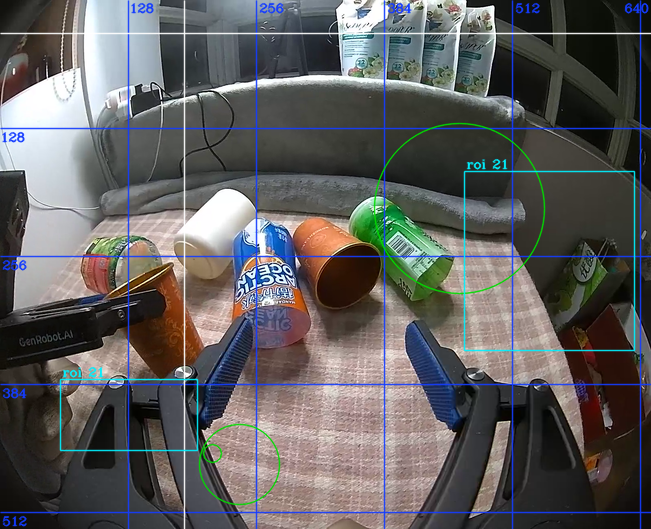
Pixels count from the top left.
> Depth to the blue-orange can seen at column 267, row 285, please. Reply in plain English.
Depth: 18.8 cm.
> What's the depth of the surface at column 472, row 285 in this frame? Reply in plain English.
26.1 cm, roughly.
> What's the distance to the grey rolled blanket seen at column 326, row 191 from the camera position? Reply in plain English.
Close to 35.1 cm.
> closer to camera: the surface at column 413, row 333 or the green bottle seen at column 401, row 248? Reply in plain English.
Closer: the surface at column 413, row 333
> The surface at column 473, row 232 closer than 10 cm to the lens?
no
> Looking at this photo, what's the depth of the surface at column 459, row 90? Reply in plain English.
About 34.6 cm.
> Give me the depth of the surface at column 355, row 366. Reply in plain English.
Roughly 19.9 cm.
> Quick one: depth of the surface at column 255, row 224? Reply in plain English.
About 24.4 cm from the camera.
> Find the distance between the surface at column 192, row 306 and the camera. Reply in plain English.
Close to 24.7 cm.
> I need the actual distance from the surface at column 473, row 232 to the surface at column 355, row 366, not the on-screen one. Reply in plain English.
That's roughly 26.3 cm.
